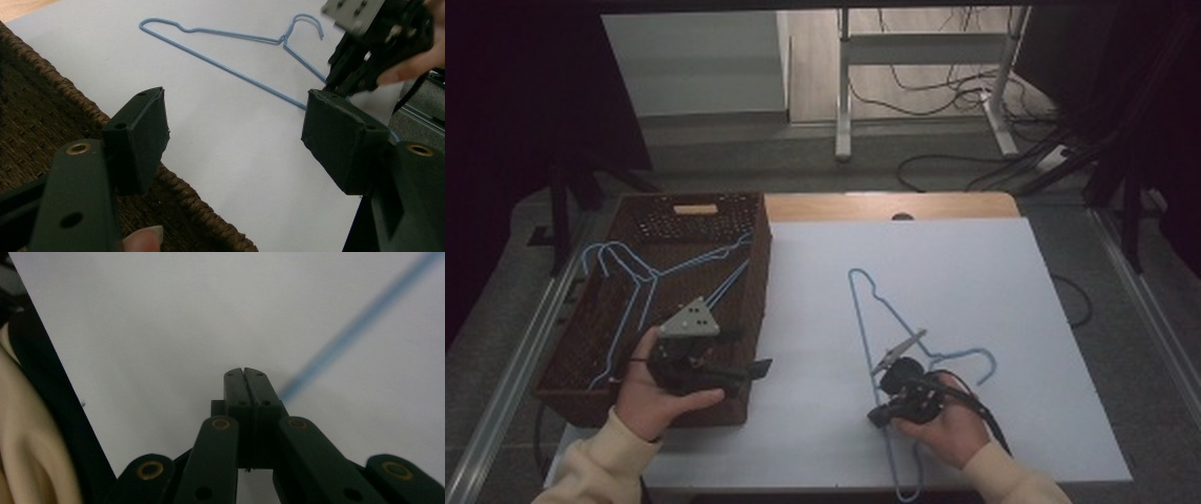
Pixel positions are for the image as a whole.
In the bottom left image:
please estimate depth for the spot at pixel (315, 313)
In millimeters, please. 111
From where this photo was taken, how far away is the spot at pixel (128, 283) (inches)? 5.7
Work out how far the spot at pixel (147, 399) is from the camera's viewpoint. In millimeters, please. 132
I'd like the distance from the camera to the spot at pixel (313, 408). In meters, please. 0.106
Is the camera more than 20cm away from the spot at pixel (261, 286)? Nope.
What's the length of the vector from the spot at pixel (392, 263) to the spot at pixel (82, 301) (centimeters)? 17.9
